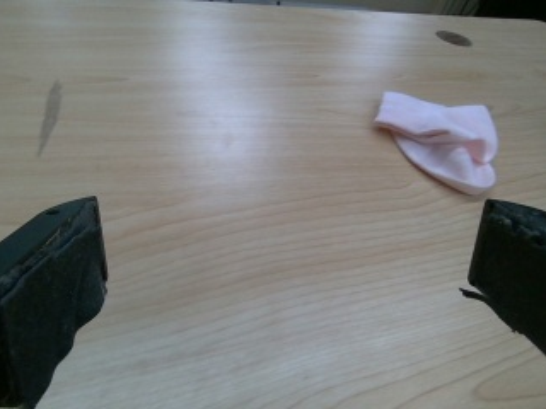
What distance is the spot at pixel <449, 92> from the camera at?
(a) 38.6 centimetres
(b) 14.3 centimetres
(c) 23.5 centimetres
(a)
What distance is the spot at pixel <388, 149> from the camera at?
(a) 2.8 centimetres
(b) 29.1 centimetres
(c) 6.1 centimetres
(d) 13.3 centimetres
(b)
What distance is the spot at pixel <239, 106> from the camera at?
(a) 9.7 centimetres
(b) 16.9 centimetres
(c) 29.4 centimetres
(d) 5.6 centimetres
(c)
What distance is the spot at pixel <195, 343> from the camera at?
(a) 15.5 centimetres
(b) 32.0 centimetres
(a)
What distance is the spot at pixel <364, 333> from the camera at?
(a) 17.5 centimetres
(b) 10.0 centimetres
(a)
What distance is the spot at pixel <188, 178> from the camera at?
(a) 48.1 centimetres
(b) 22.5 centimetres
(b)
